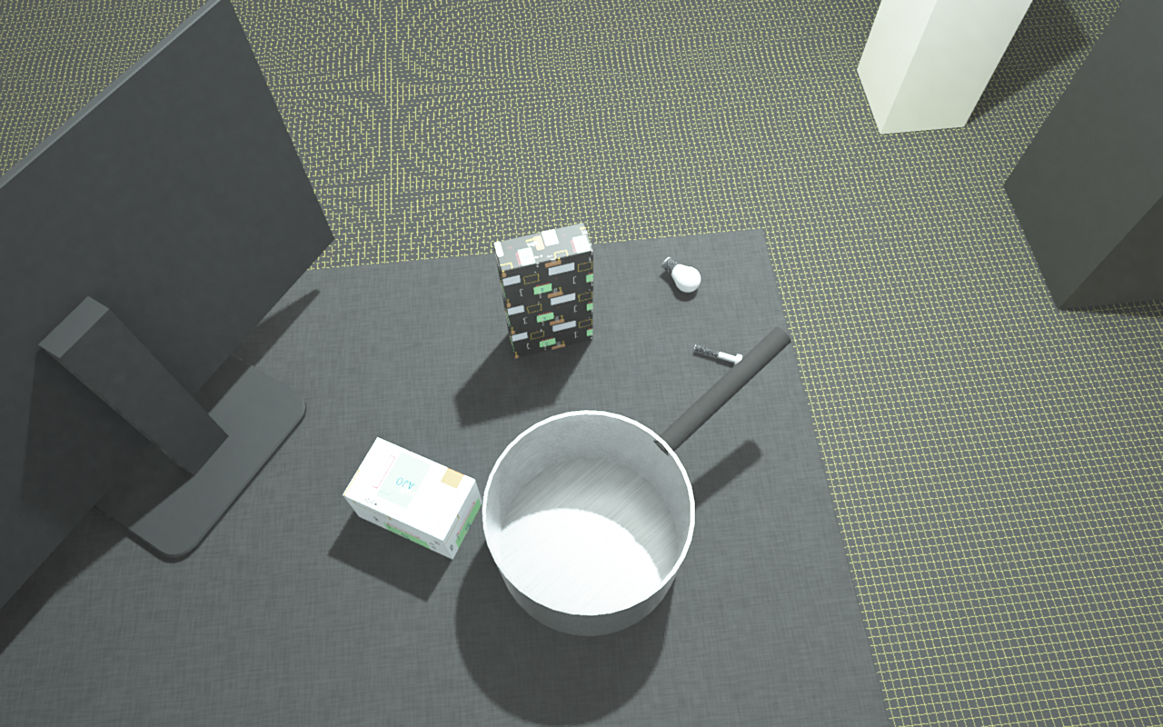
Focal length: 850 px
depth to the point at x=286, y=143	85.4 centimeters.
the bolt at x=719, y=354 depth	99.7 centimeters.
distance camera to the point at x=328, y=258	205.8 centimeters.
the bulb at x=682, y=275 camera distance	102.9 centimeters.
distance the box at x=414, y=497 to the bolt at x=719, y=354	38.6 centimeters.
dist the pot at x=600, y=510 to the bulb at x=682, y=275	30.5 centimeters.
